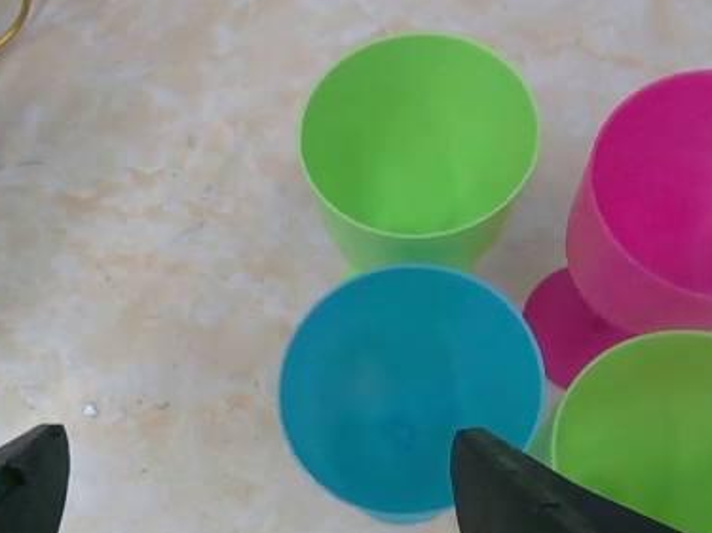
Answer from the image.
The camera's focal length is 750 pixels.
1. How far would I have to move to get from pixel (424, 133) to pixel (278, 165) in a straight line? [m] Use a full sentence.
The real-world distance between pixel (424, 133) and pixel (278, 165) is approximately 0.151 m.
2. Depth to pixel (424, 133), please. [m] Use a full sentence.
Pixel (424, 133) sits 0.324 m from the camera.
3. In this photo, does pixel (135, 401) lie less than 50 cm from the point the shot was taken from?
Yep
